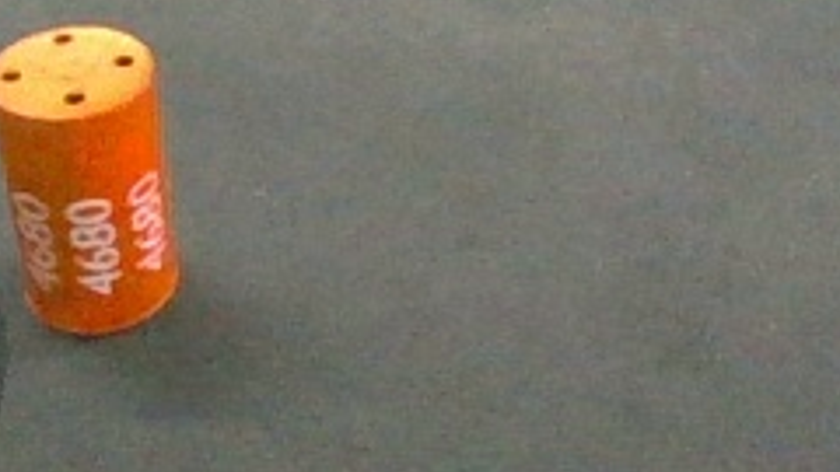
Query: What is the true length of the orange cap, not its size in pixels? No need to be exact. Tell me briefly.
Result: My estimate is 9 cm.
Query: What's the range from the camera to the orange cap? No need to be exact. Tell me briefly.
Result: About 38 cm.
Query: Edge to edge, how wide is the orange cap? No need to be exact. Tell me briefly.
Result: I'd put it at 4 cm.
